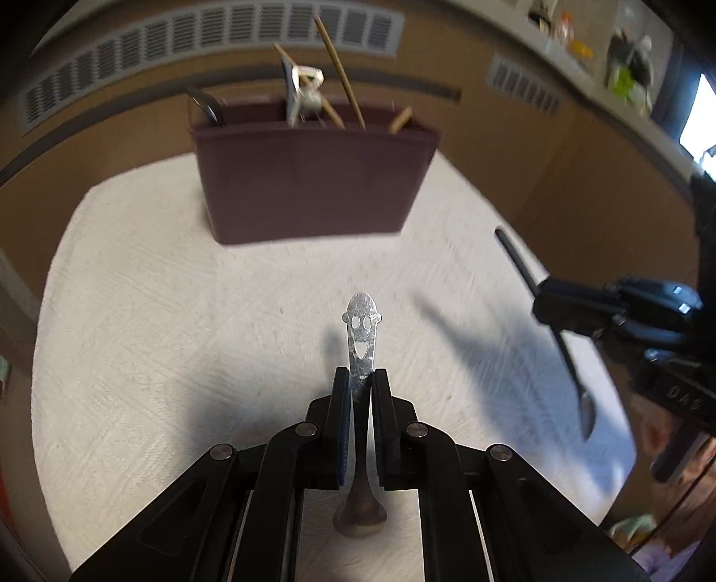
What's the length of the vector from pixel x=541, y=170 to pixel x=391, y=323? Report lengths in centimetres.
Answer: ~75.0 centimetres
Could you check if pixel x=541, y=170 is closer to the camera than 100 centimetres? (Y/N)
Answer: Y.
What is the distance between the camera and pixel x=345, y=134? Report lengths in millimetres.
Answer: Pixel x=345, y=134 sits about 156 millimetres away.
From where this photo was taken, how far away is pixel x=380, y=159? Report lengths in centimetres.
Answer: Estimated at 18.1 centimetres.
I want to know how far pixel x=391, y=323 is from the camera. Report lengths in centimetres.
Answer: Maybe 19.8 centimetres.
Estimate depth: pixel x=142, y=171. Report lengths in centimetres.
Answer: Roughly 26.1 centimetres from the viewpoint.
